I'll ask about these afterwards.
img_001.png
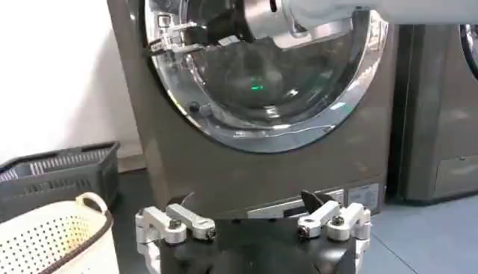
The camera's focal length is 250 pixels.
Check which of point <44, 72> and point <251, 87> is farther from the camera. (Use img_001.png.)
Point <44, 72>.
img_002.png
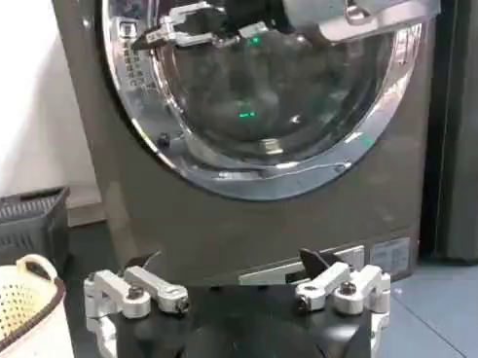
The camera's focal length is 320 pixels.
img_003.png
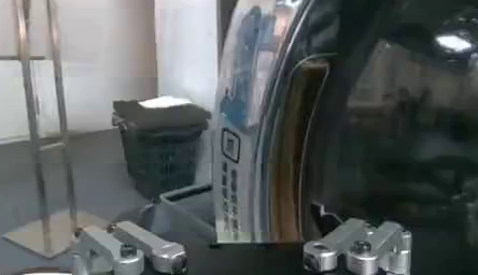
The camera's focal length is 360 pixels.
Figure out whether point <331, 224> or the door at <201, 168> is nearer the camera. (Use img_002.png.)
The door at <201, 168>.
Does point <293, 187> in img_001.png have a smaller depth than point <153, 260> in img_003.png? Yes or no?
No.
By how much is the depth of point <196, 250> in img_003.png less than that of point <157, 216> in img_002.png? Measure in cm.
41.6 cm.
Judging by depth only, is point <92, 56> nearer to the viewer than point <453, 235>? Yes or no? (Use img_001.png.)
No.
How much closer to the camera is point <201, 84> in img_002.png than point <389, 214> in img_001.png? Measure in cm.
21.1 cm.
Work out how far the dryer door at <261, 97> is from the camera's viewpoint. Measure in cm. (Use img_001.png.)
57.7 cm.
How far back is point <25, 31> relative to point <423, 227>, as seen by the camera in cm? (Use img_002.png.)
27.9 cm.
